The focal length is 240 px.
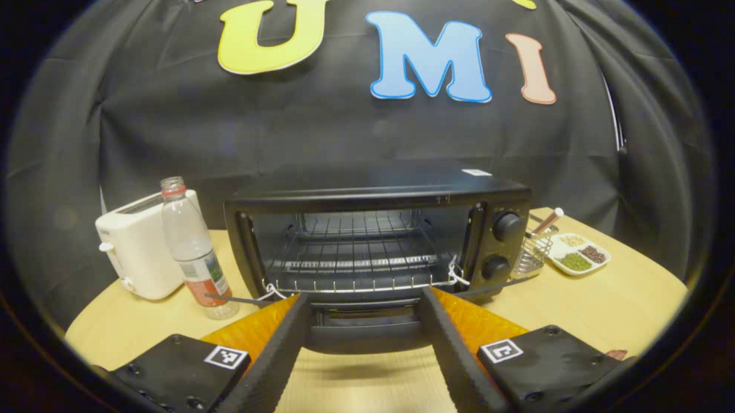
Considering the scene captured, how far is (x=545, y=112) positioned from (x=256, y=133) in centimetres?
89.0

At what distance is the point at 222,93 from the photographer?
0.453 meters

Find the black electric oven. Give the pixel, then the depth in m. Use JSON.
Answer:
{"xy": [371, 200], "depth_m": 0.229}

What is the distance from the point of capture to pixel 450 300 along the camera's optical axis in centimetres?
13.1

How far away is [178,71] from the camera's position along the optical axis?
40.2 centimetres

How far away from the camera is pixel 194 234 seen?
233mm

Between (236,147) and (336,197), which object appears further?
(236,147)

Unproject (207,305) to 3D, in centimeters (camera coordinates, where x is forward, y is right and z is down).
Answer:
(25.9, -22.5, 16.8)

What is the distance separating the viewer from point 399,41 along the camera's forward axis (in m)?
0.484

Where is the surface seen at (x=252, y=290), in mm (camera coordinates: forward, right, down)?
(272, -149, 129)

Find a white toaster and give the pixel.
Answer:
(136, 256)

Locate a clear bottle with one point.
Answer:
[192,252]

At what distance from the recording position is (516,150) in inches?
23.58

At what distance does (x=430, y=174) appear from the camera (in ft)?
1.039

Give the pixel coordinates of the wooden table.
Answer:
[595, 304]

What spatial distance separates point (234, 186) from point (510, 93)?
84.9 cm

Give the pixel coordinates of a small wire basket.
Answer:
(532, 256)

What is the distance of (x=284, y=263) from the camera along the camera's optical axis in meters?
0.363

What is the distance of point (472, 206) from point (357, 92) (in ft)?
1.419

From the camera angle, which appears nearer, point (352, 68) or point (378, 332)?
point (378, 332)

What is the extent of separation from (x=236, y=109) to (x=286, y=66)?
0.561 ft

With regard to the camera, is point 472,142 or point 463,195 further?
point 472,142
